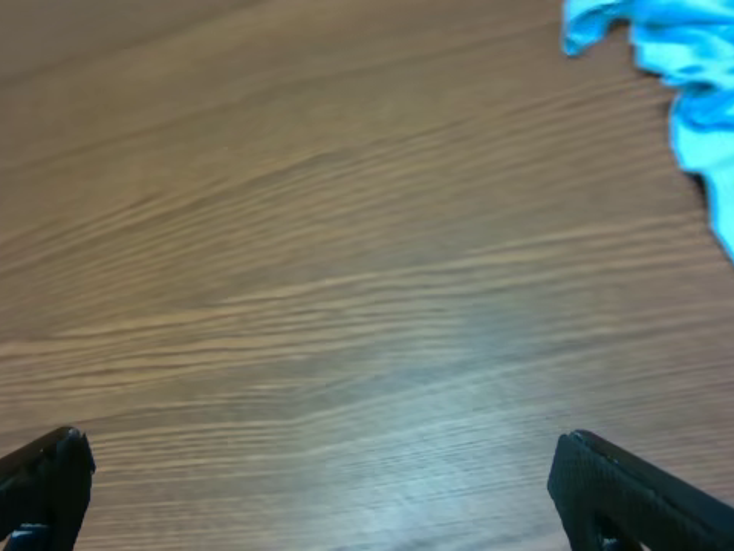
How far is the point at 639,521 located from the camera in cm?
7.5

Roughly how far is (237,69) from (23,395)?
1.149 ft

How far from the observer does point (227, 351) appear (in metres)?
0.328

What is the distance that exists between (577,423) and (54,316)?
1.229 feet

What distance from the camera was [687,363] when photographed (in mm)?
274

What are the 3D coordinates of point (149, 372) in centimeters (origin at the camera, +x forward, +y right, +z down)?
(33.1, -15.1, 6.7)

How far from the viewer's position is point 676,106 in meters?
0.344

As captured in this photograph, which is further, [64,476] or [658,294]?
[658,294]

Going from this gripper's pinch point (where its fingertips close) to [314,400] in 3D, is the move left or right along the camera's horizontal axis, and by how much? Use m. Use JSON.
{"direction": "left", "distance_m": 0.023}

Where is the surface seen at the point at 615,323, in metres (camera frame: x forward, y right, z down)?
(0.292, 0.139, 0.027)

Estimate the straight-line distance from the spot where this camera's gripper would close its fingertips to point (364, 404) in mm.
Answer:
204

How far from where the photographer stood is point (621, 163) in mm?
344

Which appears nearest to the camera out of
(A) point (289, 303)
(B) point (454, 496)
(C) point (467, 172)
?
(B) point (454, 496)

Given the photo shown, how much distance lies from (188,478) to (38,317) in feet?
0.652

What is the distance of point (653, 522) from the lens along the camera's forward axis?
2.82 inches

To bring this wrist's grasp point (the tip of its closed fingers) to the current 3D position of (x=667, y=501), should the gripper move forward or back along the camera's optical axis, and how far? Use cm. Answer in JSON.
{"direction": "back", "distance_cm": 2.5}

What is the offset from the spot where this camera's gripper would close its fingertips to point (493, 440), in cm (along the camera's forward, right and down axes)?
(17.7, 7.6, 5.3)

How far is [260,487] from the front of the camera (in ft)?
0.918

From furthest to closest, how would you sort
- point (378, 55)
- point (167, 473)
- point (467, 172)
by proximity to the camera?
point (378, 55)
point (467, 172)
point (167, 473)

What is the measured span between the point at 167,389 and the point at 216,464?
6.5 cm

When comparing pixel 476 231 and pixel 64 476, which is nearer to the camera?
pixel 64 476

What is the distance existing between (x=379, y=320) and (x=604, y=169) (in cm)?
18.2

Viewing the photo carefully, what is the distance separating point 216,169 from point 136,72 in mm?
207

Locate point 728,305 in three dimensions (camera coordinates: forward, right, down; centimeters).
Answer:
(28.6, 19.5, 1.6)

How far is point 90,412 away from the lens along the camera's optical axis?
0.323m

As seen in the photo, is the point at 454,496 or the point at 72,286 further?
the point at 72,286

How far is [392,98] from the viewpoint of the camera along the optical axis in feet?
1.372
